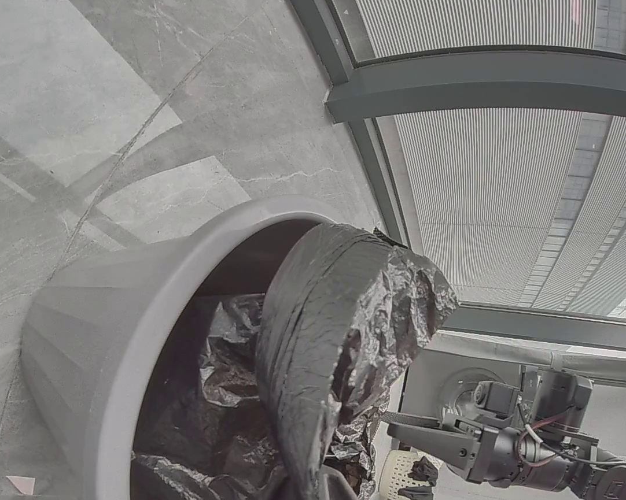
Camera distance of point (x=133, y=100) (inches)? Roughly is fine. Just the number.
12
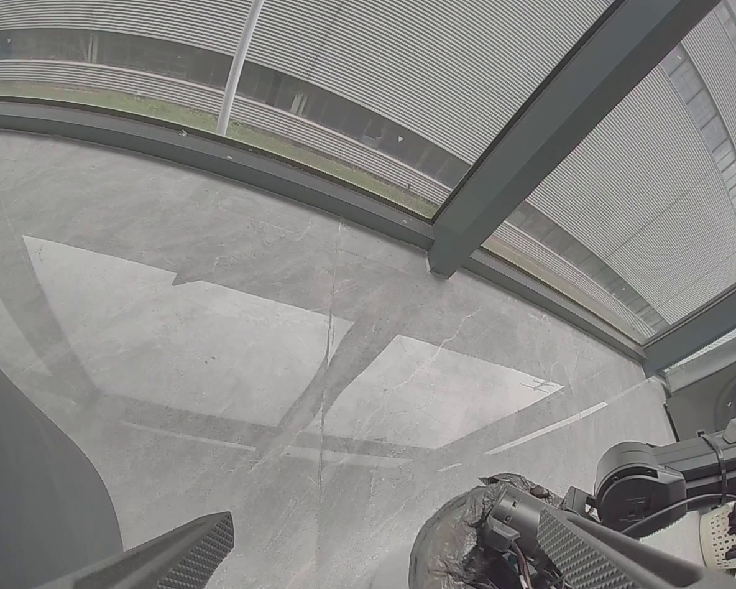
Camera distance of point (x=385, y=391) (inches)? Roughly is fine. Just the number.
22
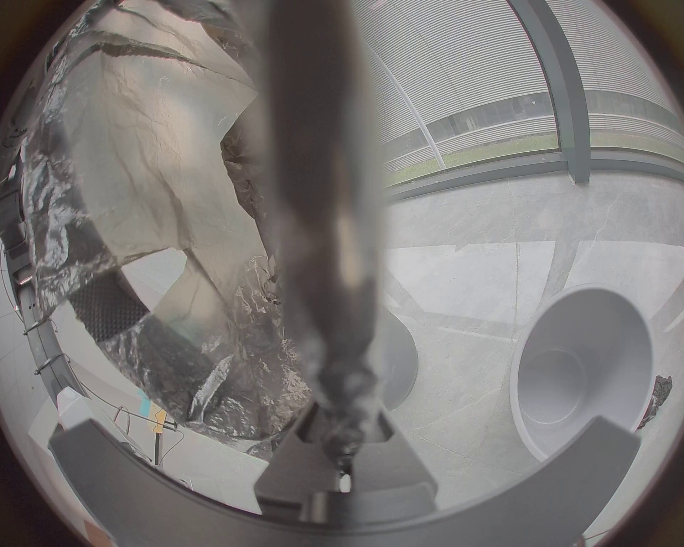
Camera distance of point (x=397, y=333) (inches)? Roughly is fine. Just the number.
20
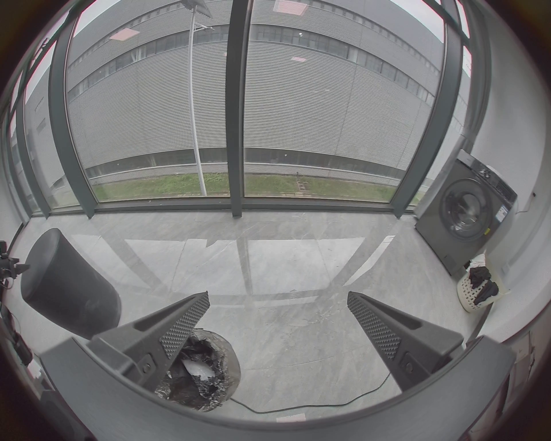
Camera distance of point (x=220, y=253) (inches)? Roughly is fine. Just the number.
30
